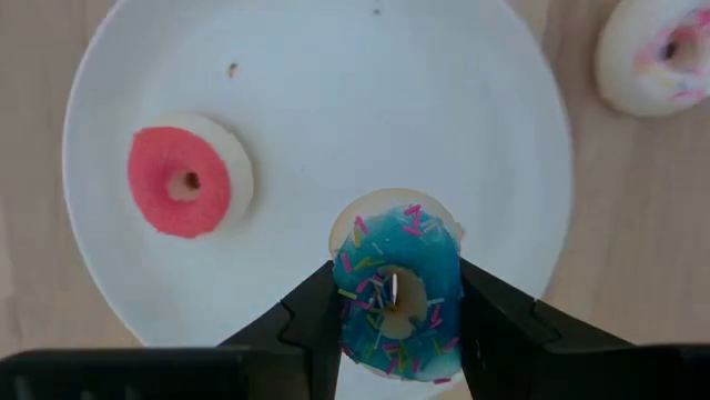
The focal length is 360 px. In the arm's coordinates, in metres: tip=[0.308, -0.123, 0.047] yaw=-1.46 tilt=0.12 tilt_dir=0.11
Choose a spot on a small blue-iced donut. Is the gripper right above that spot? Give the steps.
Small blue-iced donut: at (398, 297)
Spot straight below the gripper: (390, 266)
Gap right in the image: about 0.000 m
Gap up in the image: about 0.001 m
Image right, in the arm's axes = (cos(yaw), sin(yaw)) = (cos(-1.46), sin(-1.46)) = (0.111, -0.994)
Image up, in the arm's axes = (-sin(yaw), cos(yaw)) = (0.994, 0.111)
Move = gap right * image right + gap up * image up = 0.000 * (0.111, -0.994) + 0.001 * (0.994, 0.111) = (0.001, 0.000) m
Target = tip + move = (0.308, -0.123) + (0.001, 0.000) = (0.309, -0.123) m
Distance to move = sqrt(0.001^2 + 0.000^2) = 0.001 m
Lined up (within 0.02 m)? 0.001 < 0.02, so yes
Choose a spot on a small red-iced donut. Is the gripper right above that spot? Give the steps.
Small red-iced donut: at (190, 179)
Spot straight below the gripper: (390, 266)
Gap right in the image: about -0.077 m
Gap up in the image: about 0.022 m
Image right, in the arm's axes = (cos(yaw), sin(yaw)) = (cos(-1.46), sin(-1.46)) = (0.111, -0.994)
Image up, in the arm's axes = (-sin(yaw), cos(yaw)) = (0.994, 0.111)
Move = gap right * image right + gap up * image up = -0.077 * (0.111, -0.994) + 0.022 * (0.994, 0.111) = (0.013, 0.079) m
Target = tip + move = (0.308, -0.123) + (0.013, 0.079) = (0.321, -0.044) m
Distance to move = sqrt(0.013^2 + 0.079^2) = 0.080 m
Lined up (within 0.02 m)? 0.080 >= 0.02, so no
